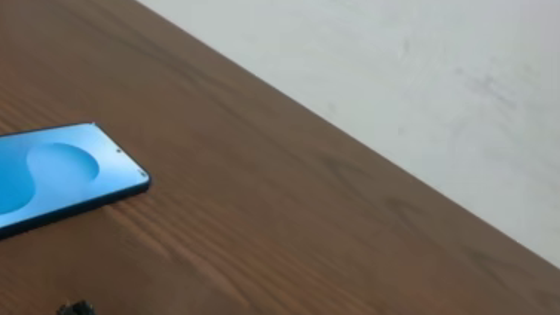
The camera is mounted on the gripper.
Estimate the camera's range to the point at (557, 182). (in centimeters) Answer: 56.9 cm
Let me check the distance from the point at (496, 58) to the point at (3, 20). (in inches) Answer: 19.8 in
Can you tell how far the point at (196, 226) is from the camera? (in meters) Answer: 0.358 m
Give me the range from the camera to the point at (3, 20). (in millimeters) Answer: 457 mm
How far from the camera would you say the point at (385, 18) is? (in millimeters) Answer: 555 mm
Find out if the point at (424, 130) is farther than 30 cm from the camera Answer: yes
